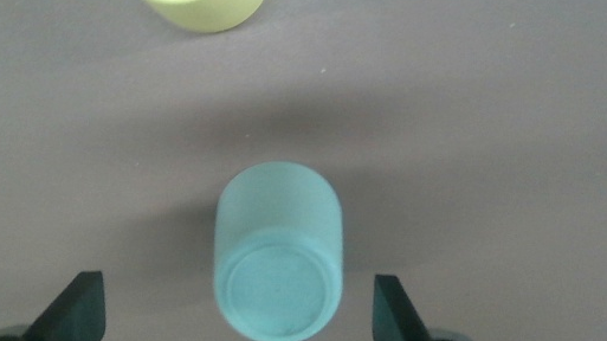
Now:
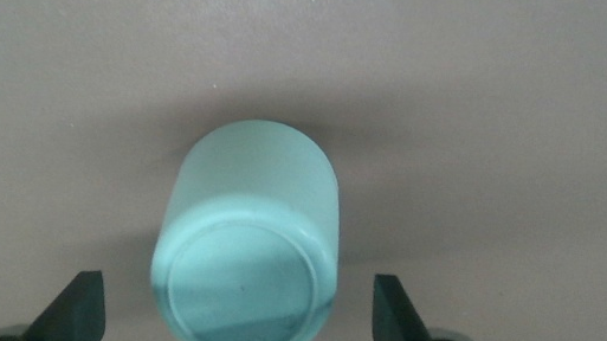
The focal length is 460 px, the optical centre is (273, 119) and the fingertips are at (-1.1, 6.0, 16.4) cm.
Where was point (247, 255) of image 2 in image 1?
[279, 269]
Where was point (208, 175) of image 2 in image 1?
[247, 211]
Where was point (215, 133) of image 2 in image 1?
[247, 171]
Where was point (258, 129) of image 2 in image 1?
[280, 171]
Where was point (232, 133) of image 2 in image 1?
[261, 174]
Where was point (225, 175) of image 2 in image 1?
[260, 212]
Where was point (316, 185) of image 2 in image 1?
[325, 214]
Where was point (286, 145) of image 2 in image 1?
[302, 183]
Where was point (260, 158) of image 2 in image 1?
[284, 196]
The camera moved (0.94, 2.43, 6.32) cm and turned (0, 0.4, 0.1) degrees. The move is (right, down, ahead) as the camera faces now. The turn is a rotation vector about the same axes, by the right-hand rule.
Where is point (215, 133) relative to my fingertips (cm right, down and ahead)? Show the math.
In image 1: (247, 171)
Lens distortion: small
Without the rotation = (247, 171) rotated by (0, -0.4, -0.1) degrees = (244, 171)
Shift in y = 171 - 133 = 38 px
Pixels from centre = 171 - 119 = 52 px
Depth = (focal length · move down - pixels from centre · move ahead) / shift = (460 · 2.43 - 52 · 6.32) / 38 = (1117.8 - 328.64) / 38 = 789.16 / 38 = 20.8 cm
Right of the camera = (x - centre x) · depth / focal length = (215 - 273) · 20.8 / 460 = -2.6 cm
Down from the camera = (y - centre y) · depth / focal length = (133 - 119) · 20.8 / 460 = 0.6 cm
Offset = (right, down, depth) - fingertips = (-2.6, 0.6, 20.8) - (-1.1, 6.0, 16.4) = (-1.5, -5.4, 4.4) cm
Between the fingers? no
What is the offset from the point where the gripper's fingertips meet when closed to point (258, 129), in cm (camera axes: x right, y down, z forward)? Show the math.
In image 1: (280, 171)
Lens distortion: small
Without the rotation = (280, 171) rotated by (0, -0.4, -0.1) degrees = (277, 171)
Shift in y = 171 - 129 = 42 px
Pixels from centre = 171 - 119 = 52 px
Depth = (focal length · move down - pixels from centre · move ahead) / shift = (460 · 2.43 - 52 · 6.32) / 42 = (1117.8 - 328.64) / 42 = 789.16 / 42 = 18.8 cm
Right of the camera = (x - centre x) · depth / focal length = (258 - 273) · 18.8 / 460 = -0.6 cm
Down from the camera = (y - centre y) · depth / focal length = (129 - 119) · 18.8 / 460 = 0.4 cm
Offset = (right, down, depth) - fingertips = (-0.6, 0.4, 18.8) - (-1.1, 6.0, 16.4) = (0.5, -5.6, 2.4) cm
Between the fingers? no
